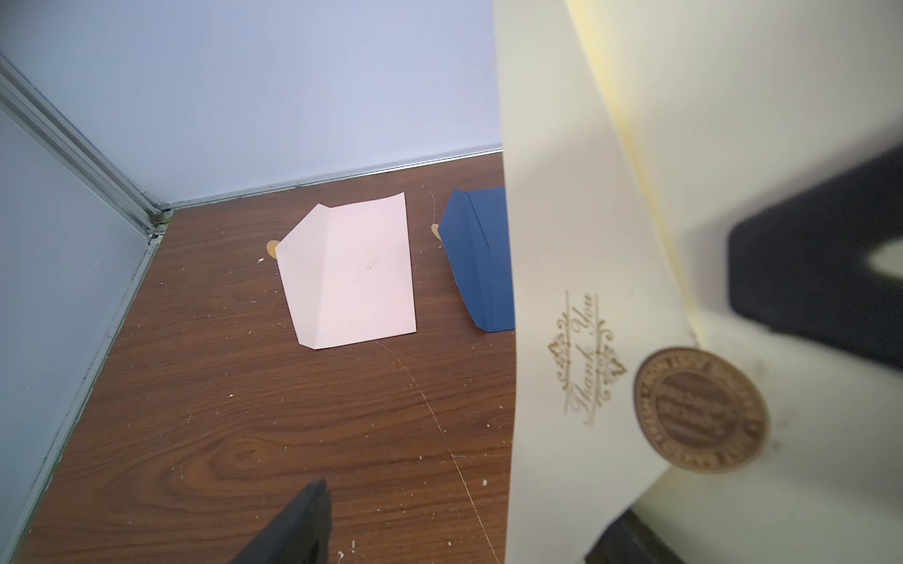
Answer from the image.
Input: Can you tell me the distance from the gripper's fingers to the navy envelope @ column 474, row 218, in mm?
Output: 356 mm
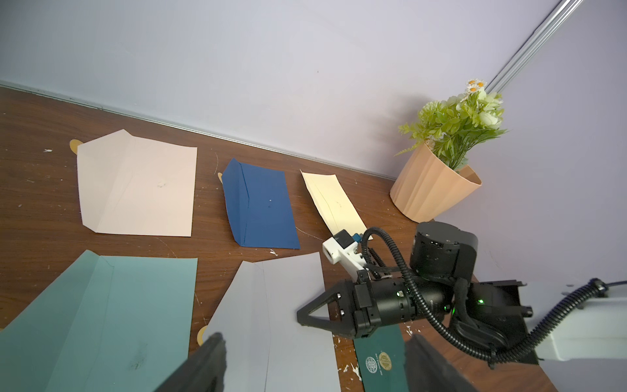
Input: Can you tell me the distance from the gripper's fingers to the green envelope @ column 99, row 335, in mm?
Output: 273 mm
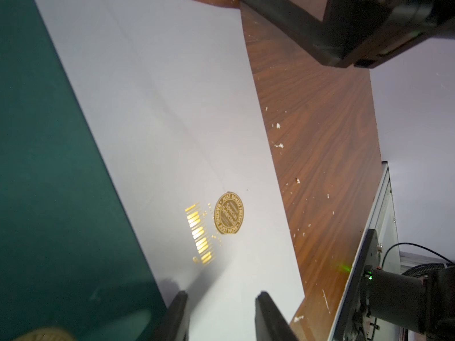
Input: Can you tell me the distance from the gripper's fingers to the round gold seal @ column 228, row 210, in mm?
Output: 44 mm
